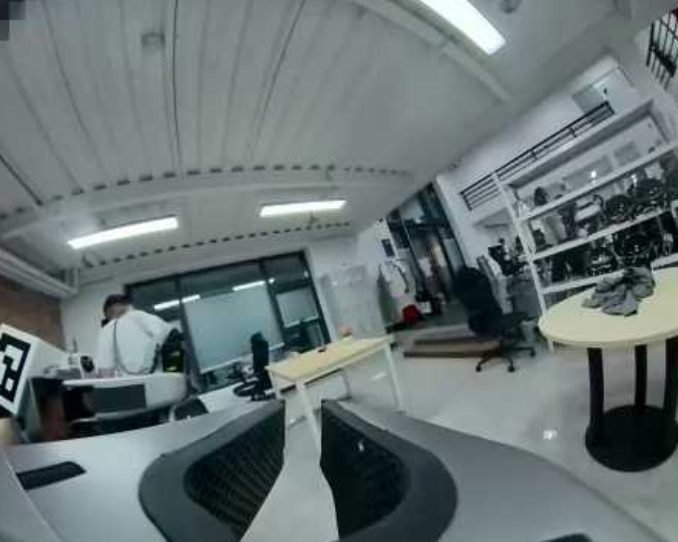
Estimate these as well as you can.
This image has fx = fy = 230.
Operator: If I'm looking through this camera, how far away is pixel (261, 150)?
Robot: 2.16 m
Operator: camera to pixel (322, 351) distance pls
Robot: 2.40 m
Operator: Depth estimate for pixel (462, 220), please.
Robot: 7.66 m
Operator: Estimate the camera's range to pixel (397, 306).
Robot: 5.01 m
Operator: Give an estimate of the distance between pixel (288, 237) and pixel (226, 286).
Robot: 1.52 m
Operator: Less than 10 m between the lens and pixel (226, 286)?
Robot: yes
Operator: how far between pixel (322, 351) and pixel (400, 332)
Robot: 2.72 m
